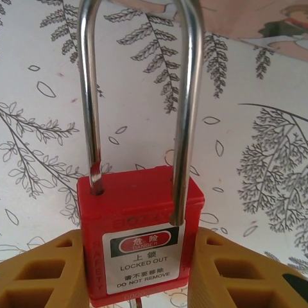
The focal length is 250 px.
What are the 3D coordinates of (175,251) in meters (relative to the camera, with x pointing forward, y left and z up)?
(0.076, -0.006, -0.029)

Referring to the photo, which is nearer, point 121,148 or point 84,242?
point 84,242

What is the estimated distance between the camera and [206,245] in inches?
3.12

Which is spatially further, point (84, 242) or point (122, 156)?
point (122, 156)

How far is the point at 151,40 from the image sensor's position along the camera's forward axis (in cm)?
9.6

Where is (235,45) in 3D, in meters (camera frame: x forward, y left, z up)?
(0.099, -0.031, 0.042)

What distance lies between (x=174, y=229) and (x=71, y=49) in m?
0.076

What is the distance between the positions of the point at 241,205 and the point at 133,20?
8.9 cm

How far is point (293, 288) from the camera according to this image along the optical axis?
0.197ft

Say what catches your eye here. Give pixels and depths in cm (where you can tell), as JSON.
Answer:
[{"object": "shackle", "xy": [88, 96]}, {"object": "white label", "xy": [143, 259], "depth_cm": 8.1}]

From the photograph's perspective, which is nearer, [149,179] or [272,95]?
[149,179]

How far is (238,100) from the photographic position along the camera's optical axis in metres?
0.104

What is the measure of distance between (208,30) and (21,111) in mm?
81

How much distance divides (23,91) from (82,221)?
2.42 inches

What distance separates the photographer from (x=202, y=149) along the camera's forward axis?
0.353 ft

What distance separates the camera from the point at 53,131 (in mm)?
102

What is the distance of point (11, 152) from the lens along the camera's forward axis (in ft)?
0.339

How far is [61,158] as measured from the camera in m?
0.105
